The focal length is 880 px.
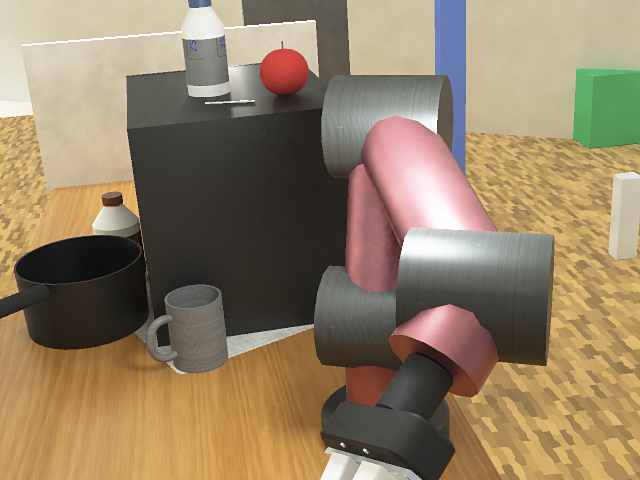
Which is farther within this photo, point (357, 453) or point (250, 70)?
point (250, 70)

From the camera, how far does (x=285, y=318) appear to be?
1172 millimetres

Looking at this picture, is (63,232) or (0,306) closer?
(0,306)

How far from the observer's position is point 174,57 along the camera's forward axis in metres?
1.76

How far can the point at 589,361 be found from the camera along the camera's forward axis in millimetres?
2360

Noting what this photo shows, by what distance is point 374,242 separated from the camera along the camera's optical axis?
2.767 feet

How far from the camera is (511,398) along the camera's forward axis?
2217 millimetres

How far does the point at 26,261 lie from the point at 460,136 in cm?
174.3

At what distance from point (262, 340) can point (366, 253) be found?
34.5cm

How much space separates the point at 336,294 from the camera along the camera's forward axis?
2.795 ft

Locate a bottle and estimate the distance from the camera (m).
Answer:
(204, 51), 1.156 m

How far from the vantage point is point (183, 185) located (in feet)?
3.54

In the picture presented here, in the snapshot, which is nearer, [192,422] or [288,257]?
[192,422]

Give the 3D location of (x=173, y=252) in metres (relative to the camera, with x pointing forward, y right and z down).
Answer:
(1.107, -0.184, 0.016)

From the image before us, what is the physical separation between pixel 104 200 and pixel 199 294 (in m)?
0.27

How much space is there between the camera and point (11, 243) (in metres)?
3.44

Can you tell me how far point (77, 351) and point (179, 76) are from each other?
439 millimetres

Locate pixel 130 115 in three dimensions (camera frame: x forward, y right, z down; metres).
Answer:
(1.106, -0.237, -0.156)
